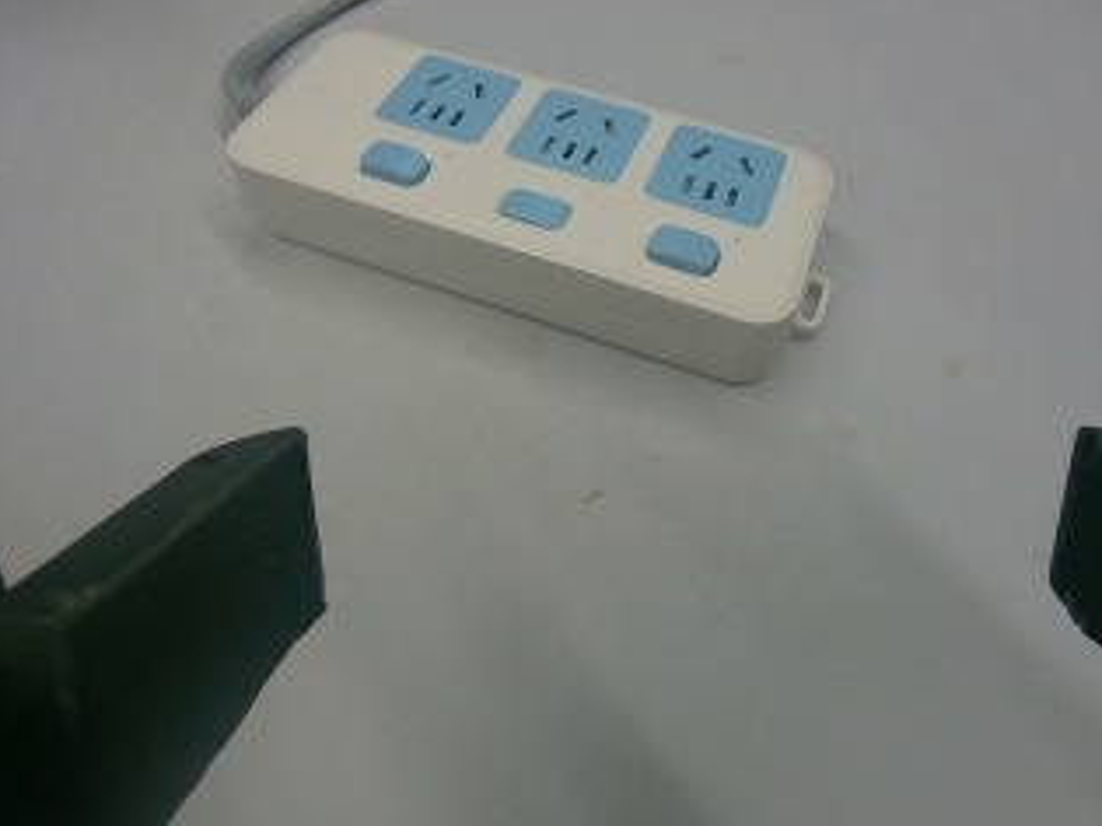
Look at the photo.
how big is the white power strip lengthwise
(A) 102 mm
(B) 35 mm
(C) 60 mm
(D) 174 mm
D
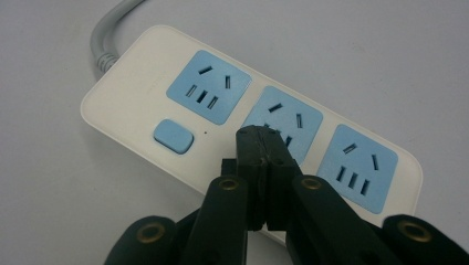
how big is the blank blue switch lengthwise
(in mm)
19 mm
